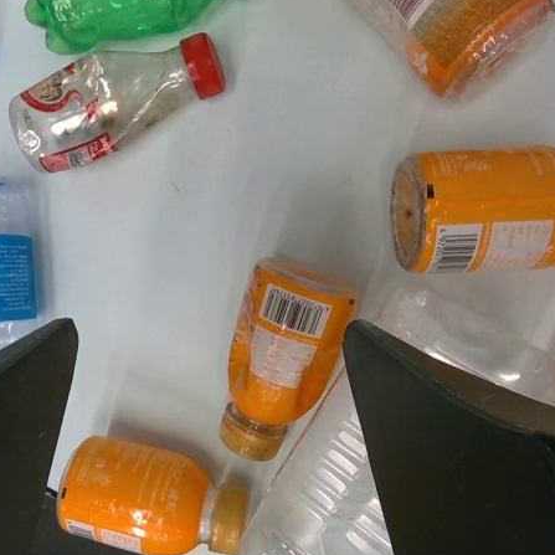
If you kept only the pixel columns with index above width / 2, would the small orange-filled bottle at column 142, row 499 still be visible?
no
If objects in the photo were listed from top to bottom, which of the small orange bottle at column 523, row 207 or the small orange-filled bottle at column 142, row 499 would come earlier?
the small orange bottle
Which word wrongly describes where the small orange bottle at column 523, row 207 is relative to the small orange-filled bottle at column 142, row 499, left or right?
left
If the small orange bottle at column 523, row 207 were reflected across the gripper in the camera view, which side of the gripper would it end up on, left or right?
left
